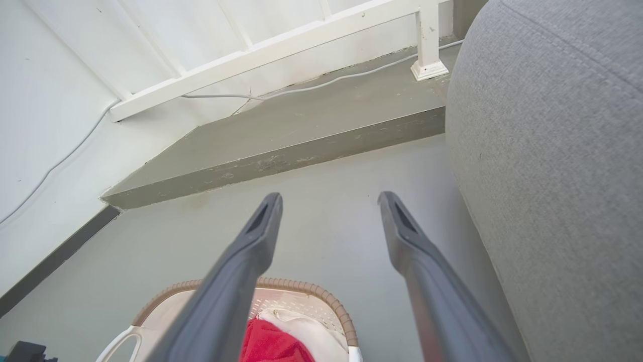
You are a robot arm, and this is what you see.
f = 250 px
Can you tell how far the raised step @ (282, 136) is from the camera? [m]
0.630 m
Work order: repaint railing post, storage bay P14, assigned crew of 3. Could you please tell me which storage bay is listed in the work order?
The storage bay listed is P14.
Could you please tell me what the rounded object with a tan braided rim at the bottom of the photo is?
A laundry basket
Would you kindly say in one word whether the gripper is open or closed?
Open
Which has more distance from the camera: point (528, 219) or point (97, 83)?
point (97, 83)
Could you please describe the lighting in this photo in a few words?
Bright and fairly even
